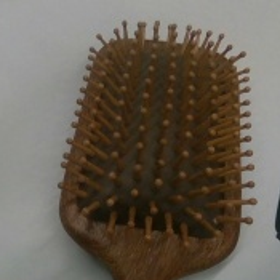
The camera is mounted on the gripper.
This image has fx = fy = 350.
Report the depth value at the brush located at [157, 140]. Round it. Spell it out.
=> seven inches
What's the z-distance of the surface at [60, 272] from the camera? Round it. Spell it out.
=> six inches
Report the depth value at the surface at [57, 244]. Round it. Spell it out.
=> six inches
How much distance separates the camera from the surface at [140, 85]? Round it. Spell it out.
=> seven inches
